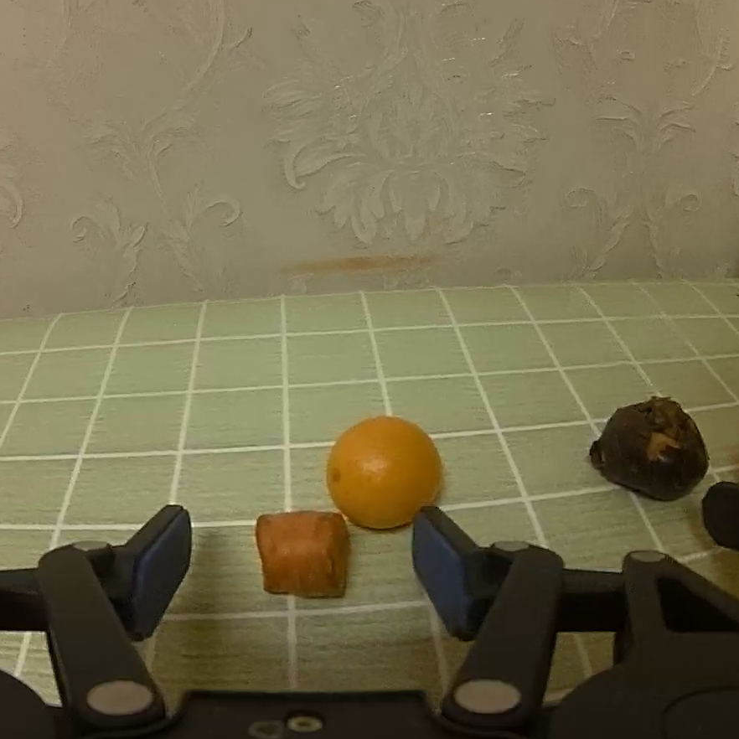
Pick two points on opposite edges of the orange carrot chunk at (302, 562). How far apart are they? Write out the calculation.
Real span ≈ 2.3 cm
Edge pixels: (302, 511), (302, 597)
Span in pixels = 597 − 511 = 86 px
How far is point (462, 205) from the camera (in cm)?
30.8
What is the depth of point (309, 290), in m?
0.330
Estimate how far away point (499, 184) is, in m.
0.302
